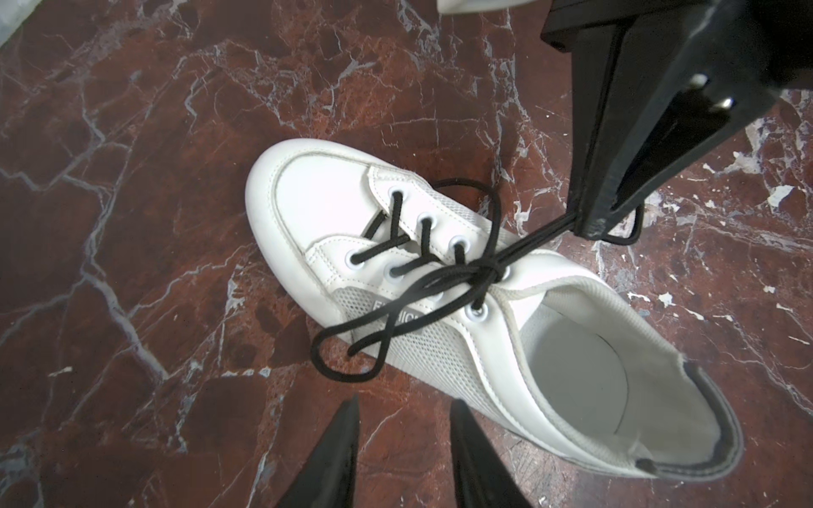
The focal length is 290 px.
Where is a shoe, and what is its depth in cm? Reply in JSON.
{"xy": [478, 311], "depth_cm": 11.8}
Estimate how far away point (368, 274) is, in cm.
13.4
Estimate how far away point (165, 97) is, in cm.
19.8
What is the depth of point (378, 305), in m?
0.131
